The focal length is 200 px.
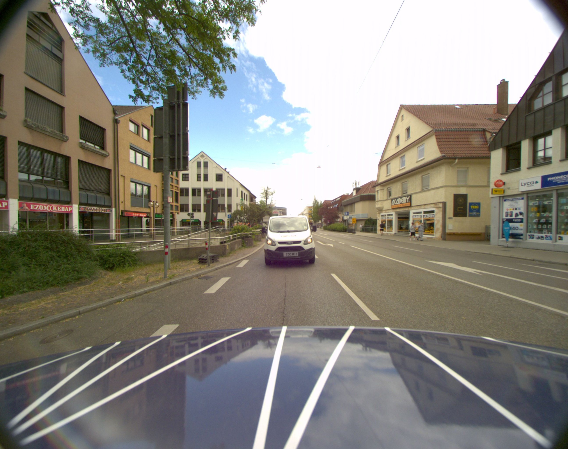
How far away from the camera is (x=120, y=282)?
19.1ft

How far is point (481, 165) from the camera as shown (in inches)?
671

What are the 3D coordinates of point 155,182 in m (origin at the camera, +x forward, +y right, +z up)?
(23.49, -15.23, 5.24)

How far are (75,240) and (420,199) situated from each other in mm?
24896

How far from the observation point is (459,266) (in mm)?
7402

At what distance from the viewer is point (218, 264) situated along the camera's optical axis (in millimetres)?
8394

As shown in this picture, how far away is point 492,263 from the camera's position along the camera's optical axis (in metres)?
8.35

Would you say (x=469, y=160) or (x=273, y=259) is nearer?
(x=273, y=259)

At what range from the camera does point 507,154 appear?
41.3 ft

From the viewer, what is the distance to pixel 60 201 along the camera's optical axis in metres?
13.6

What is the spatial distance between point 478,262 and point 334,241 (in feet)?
33.2

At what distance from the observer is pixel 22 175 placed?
1252cm

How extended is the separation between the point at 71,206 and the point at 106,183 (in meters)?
3.82

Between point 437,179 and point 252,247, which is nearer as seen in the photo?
point 252,247

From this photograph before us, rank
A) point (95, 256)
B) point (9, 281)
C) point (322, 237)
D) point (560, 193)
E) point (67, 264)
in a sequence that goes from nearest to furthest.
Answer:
point (9, 281) < point (67, 264) < point (95, 256) < point (560, 193) < point (322, 237)

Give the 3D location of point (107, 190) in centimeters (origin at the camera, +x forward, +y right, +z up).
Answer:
(1734, -1549, 318)

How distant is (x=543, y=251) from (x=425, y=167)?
10862 millimetres

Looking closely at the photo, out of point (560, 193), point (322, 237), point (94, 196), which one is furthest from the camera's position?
point (322, 237)

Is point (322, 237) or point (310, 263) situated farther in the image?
point (322, 237)

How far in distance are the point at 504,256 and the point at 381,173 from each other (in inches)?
835

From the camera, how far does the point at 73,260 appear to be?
5.50 meters

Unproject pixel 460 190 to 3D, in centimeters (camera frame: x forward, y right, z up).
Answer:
(1708, 1505, 311)

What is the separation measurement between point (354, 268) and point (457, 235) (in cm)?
1570
